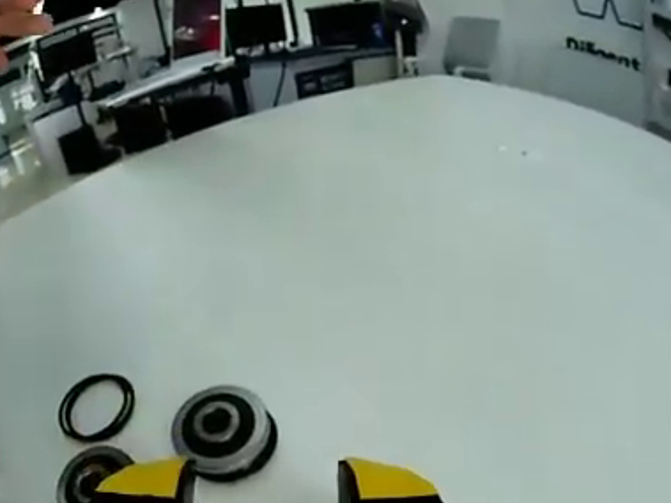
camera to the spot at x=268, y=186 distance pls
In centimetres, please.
37.3
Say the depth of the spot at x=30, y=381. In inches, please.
6.5
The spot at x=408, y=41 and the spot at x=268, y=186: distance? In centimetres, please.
232.3
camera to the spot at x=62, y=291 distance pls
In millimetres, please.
245
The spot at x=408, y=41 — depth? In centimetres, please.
218.9
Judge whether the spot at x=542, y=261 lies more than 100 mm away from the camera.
yes
